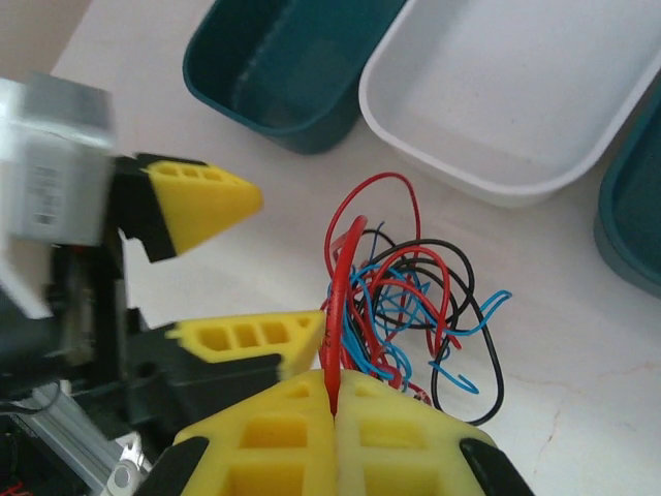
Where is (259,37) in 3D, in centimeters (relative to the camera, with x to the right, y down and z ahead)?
(-6.8, -20.8, 39.9)

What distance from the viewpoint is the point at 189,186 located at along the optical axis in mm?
217

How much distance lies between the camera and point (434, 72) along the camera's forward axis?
337 millimetres

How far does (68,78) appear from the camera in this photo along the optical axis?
0.505m

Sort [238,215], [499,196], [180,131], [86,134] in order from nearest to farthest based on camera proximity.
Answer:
[86,134]
[238,215]
[499,196]
[180,131]

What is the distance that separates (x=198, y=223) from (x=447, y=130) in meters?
0.209

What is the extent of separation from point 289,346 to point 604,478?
23.1 cm

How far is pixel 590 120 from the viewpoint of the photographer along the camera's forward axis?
0.289m

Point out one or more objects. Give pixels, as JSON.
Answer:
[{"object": "single red wire", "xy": [343, 269]}]

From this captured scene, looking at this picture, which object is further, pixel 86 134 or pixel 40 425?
pixel 40 425

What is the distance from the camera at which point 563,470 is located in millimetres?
253

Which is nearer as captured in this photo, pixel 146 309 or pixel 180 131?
pixel 146 309

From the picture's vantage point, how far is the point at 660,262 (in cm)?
25.7

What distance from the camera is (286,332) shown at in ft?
0.513

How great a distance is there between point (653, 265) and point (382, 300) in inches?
6.94

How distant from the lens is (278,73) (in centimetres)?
39.5

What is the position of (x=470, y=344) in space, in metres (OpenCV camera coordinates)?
(0.101, 0.068, 0.287)

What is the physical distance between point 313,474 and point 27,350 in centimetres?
14.2
